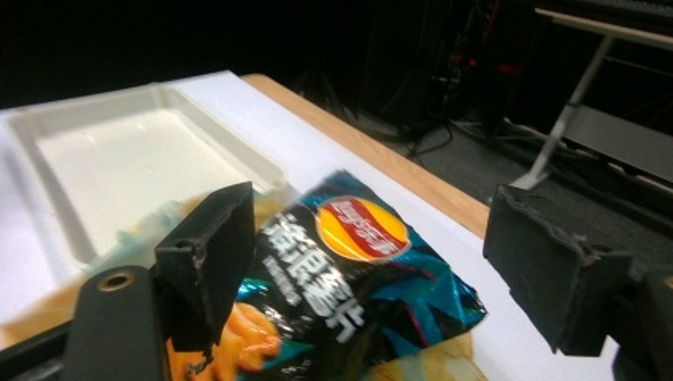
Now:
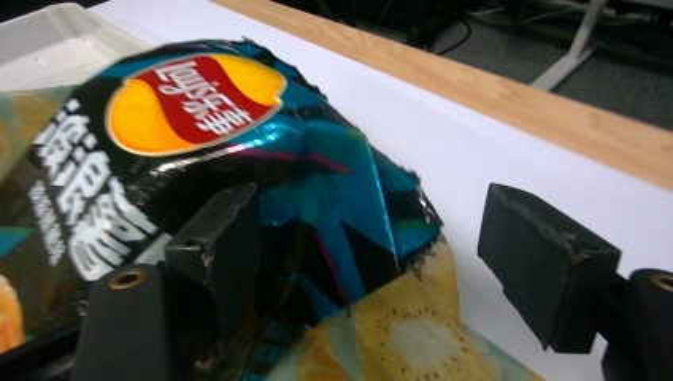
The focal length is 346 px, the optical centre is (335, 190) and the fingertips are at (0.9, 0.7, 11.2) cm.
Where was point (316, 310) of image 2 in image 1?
[397, 350]
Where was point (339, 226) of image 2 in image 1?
[426, 305]
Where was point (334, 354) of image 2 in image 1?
[403, 377]
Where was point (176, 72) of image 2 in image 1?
[342, 207]
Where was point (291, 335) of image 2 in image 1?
[365, 369]
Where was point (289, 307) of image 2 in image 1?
[373, 348]
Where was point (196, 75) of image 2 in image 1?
[353, 211]
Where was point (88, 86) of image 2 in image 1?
[298, 208]
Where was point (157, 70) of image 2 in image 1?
[332, 204]
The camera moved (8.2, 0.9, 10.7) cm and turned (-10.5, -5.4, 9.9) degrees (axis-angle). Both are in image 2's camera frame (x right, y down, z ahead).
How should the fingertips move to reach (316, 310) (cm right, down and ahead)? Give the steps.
Match in image 1: (397, 350)
Lens distortion: small
With the camera's turn undone = (397, 350) rotated by (10.5, 5.4, -9.9) degrees = (447, 266)
Shift in x = 447 - 316 = 131 px
Pixels from centre = 447 - 335 = 112 px
Depth = (focal length * move right - pixels from centre * move ahead) / shift = (346 * 8.2 - 112 * 10.7) / 131 = (2837.2 - 1198.4) / 131 = 1638.8 / 131 = 12.5 cm
Right of the camera = (x - centre x) * depth / focal length = (316 - 335) * 12.5 / 346 = -0.7 cm
Down from the camera = (y - centre y) * depth / focal length = (310 - 190) * 12.5 / 346 = 4.3 cm
From the fingertips = (right, down, depth) - fingertips = (-0.7, 4.3, 12.5) - (0.9, 0.7, 11.2) = (-1.6, 3.6, 1.3) cm
Is that point where the fingertips would close? no
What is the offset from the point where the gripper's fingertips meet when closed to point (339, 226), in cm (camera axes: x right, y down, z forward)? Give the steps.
Match in image 1: (426, 305)
Lens distortion: small
With the camera's turn undone = (426, 305) rotated by (10.5, 5.4, -9.9) degrees = (471, 221)
Shift in x = 471 - 339 = 132 px
Pixels from centre = 471 - 335 = 136 px
Depth = (focal length * move right - pixels from centre * move ahead) / shift = (346 * 8.2 - 136 * 10.7) / 132 = (2837.2 - 1455.2) / 132 = 1382 / 132 = 10.5 cm
Right of the camera = (x - centre x) * depth / focal length = (339 - 335) * 10.5 / 346 = 0.1 cm
Down from the camera = (y - centre y) * depth / focal length = (226 - 190) * 10.5 / 346 = 1.1 cm
From the fingertips = (right, down, depth) - fingertips = (0.1, 1.1, 10.5) - (0.9, 0.7, 11.2) = (-0.8, 0.4, -0.7) cm
Is that point where the fingertips would close? yes
